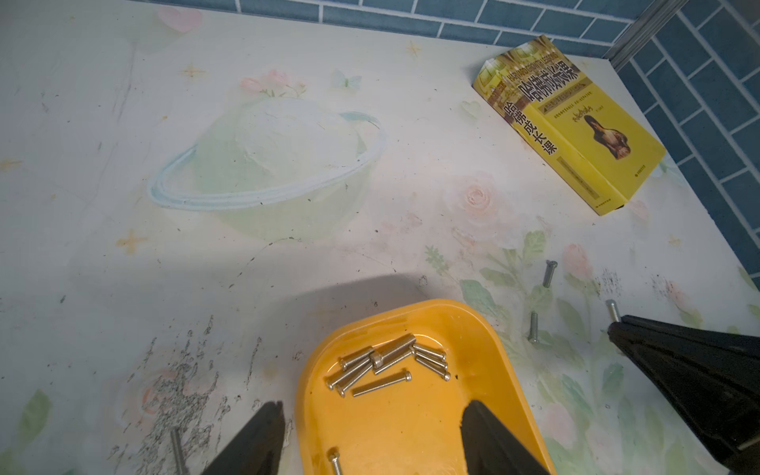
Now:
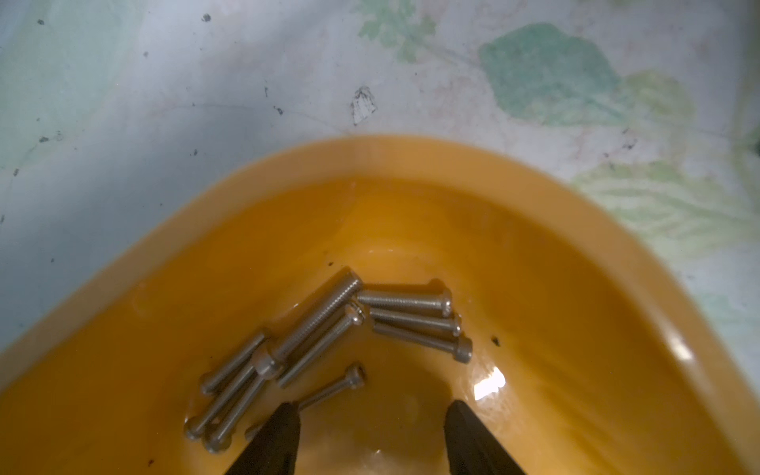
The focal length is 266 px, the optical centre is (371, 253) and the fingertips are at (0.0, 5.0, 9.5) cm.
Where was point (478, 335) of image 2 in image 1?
[452, 372]
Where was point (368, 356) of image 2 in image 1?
[410, 370]
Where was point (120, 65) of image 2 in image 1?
[337, 228]
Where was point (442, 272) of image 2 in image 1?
[441, 346]
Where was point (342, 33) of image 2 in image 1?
[420, 257]
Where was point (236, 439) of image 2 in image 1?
[348, 392]
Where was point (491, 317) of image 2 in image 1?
[457, 367]
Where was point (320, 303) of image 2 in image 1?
[398, 343]
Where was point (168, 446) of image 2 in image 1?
[315, 387]
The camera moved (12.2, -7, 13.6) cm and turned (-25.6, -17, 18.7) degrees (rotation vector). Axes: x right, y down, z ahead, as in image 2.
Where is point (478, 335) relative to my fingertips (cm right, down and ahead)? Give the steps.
Match in image 1: (452, 372)
Lens distortion: small, but non-square pixels can throw off triangulation
Estimated depth: about 9.4 cm
Right of the camera: about 3.8 cm
Down from the camera: about 2.7 cm
From the fingertips = (right, down, depth) - fingertips = (3.8, 2.7, 9.4) - (0.0, 5.0, 9.5) = (3.8, -2.3, -0.1) cm
Would closing now pinch that exact spot? no
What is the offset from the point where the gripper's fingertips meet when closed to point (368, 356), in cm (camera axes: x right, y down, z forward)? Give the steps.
Match in image 1: (410, 370)
Lens distortion: small
With the camera's turn undone = (410, 370) rotated by (25.6, 17, -18.7) degrees = (508, 219)
Shift in x = 508 - 368 = 140 px
Pixels from centre = 508 - 371 = 137 px
Depth = (focal length * move right - pixels from centre * move ahead) / shift = (266 * 12.2 - 137 * 13.6) / 140 = (3245.2 - 1863.2) / 140 = 1382 / 140 = 9.9 cm
Right of the camera: about -0.1 cm
Down from the camera: about 3.6 cm
From the fingertips = (right, down, depth) - fingertips = (-0.1, 3.6, 9.9) - (0.0, 5.0, 9.5) = (-0.1, -1.4, 0.4) cm
Would closing now pinch that exact spot? maybe
